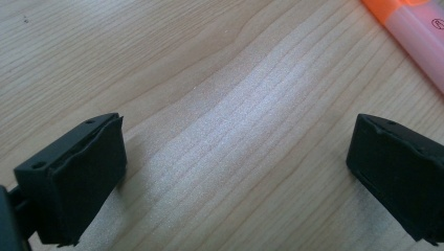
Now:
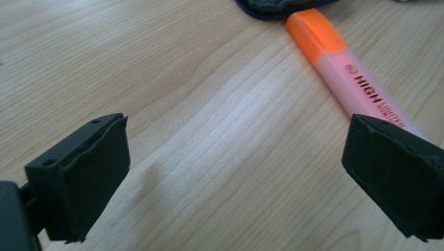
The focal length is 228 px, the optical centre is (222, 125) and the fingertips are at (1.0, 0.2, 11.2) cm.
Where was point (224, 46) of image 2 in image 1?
[274, 3]
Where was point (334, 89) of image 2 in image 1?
[411, 50]
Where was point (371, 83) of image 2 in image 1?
out of view
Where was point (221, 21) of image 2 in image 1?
out of view
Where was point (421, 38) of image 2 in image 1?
out of view
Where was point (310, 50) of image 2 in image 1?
[379, 6]
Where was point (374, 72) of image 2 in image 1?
out of view
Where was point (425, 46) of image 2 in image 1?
out of view
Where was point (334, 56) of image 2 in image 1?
[415, 10]
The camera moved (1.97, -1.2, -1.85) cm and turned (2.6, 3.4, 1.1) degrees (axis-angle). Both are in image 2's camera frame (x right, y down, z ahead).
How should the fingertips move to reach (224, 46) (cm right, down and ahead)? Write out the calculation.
In image 1: (274, 3)
Lens distortion: small
Without the rotation = (274, 3) rotated by (-2.6, -3.4, -1.1) degrees = (257, 16)
Disparity in x = 257 - 224 = 33 px
Pixels from centre = 257 - 222 = 35 px
Depth = (focal length * move right - pixels from centre * move ahead) / disparity = (228 * 1.97 - 35 * (-1.85)) / 33 = (449.16 - (-64.75)) / 33 = 513.91 / 33 = 15.6 cm
Right of the camera = (x - centre x) * depth / focal length = (224 - 222) * 15.6 / 228 = 0.1 cm
Down from the camera = (y - centre y) * depth / focal length = (46 - 125) * 15.6 / 228 = -5.4 cm
From the fingertips = (right, down, depth) - fingertips = (0.1, -5.4, 15.6) - (1.0, 0.2, 11.2) = (-0.9, -5.6, 4.4) cm
Between the fingers? no
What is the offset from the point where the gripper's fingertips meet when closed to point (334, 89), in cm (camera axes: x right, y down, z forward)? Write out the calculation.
In image 1: (411, 50)
Lens distortion: small
Without the rotation = (411, 50) rotated by (-2.6, -3.4, -1.1) degrees = (386, 61)
Disparity in x = 386 - 334 = 52 px
Pixels from centre = 386 - 222 = 164 px
Depth = (focal length * move right - pixels from centre * move ahead) / disparity = (228 * 1.97 - 164 * (-1.85)) / 52 = (449.16 - (-303.4)) / 52 = 752.56 / 52 = 14.5 cm
Right of the camera = (x - centre x) * depth / focal length = (334 - 222) * 14.5 / 228 = 7.1 cm
Down from the camera = (y - centre y) * depth / focal length = (89 - 125) * 14.5 / 228 = -2.3 cm
From the fingertips = (right, down, depth) - fingertips = (7.1, -2.3, 14.5) - (1.0, 0.2, 11.2) = (6.1, -2.5, 3.3) cm
Between the fingers? no
